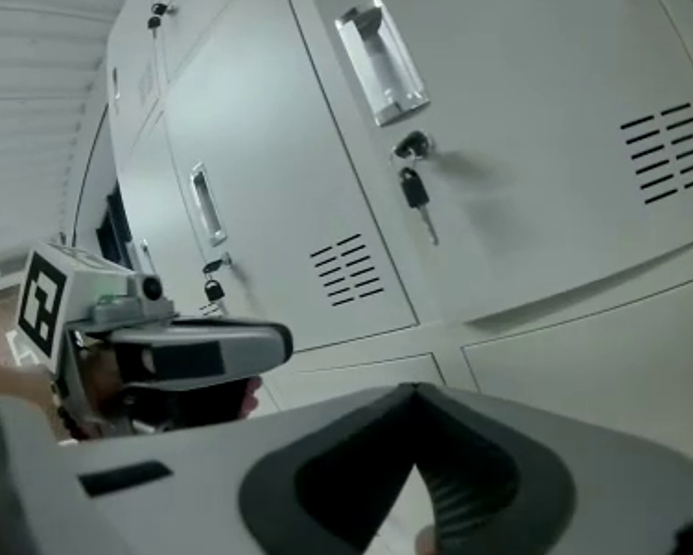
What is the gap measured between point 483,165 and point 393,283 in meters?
0.130

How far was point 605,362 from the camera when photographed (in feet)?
0.549

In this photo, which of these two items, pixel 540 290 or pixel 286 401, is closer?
pixel 540 290

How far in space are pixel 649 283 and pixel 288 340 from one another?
261mm

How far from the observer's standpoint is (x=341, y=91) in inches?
8.68

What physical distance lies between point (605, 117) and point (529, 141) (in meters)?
0.058

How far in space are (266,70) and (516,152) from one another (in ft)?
0.884

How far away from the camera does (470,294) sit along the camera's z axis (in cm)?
19.6

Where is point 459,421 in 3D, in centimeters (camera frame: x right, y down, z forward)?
(3.2, 4.4, 7.5)

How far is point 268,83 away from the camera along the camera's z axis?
0.261 m

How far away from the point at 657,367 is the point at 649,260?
105mm

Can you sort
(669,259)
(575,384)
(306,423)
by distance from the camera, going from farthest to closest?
(575,384) → (669,259) → (306,423)

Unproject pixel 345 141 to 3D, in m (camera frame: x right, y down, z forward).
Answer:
(-0.004, -0.121, 0.233)

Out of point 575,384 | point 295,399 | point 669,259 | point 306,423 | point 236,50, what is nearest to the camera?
point 306,423

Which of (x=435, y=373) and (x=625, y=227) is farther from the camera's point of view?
(x=435, y=373)

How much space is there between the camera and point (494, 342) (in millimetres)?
217

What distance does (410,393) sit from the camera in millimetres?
103

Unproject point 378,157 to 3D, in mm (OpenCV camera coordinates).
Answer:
(25, -101, 221)

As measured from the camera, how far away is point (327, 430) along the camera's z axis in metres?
0.074

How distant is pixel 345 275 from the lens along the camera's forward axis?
10.94 inches

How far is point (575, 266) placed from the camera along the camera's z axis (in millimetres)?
152

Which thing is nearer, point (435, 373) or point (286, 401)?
point (435, 373)

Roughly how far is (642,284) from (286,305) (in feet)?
1.154
